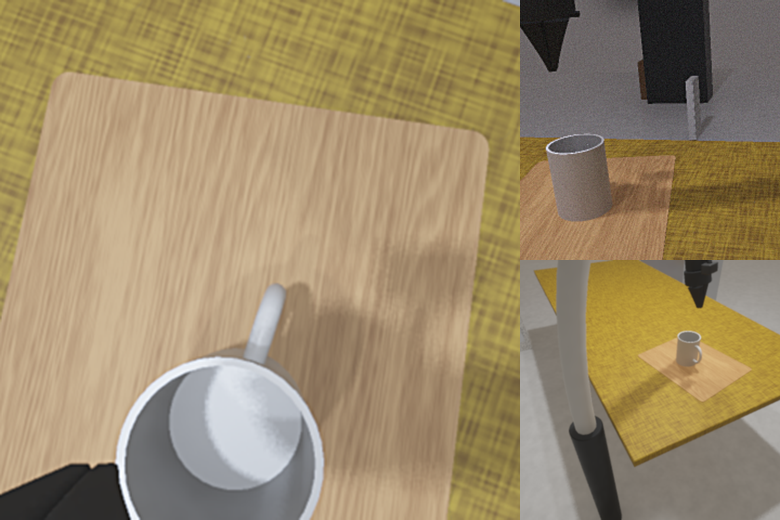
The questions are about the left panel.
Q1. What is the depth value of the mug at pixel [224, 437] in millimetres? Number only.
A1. 305

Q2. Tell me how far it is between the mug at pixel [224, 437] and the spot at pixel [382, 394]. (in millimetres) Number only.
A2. 92

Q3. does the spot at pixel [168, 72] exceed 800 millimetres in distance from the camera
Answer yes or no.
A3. No

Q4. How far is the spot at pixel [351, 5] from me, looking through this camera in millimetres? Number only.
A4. 341

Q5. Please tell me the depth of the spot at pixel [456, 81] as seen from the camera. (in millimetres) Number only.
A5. 334

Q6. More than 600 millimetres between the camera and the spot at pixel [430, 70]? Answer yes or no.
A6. No

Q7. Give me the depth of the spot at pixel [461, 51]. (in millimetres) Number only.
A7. 336

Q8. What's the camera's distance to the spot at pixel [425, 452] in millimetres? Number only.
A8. 306

